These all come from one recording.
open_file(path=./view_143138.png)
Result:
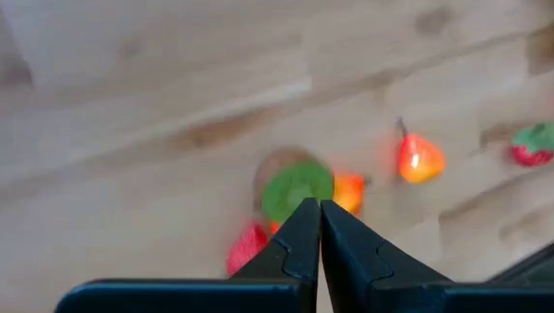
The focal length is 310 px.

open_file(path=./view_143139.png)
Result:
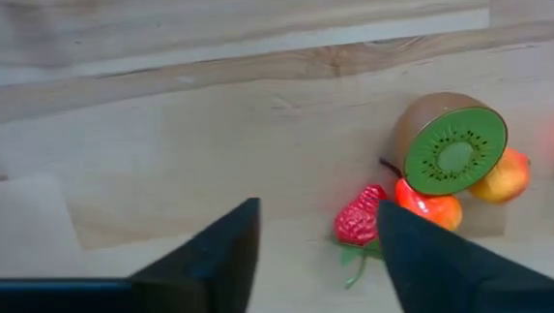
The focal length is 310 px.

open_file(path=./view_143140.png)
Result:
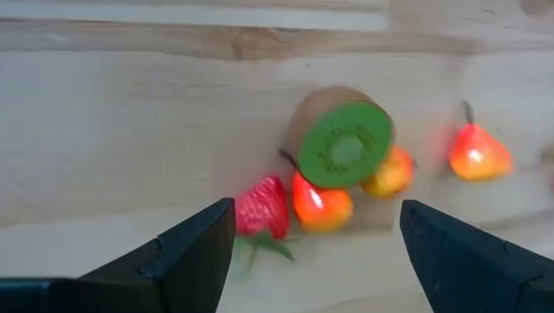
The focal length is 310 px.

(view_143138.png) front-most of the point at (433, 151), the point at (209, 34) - the point at (209, 34)
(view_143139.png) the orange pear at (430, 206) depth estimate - 15.4 centimeters
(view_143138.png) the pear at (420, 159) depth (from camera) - 22.3 centimeters
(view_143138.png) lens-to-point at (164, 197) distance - 19.5 centimeters
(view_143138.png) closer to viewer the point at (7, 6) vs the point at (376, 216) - the point at (7, 6)
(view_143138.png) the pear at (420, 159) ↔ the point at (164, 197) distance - 17.7 centimeters
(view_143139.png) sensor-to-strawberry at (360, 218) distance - 15.3 centimeters
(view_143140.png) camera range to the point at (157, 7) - 13.7 centimeters
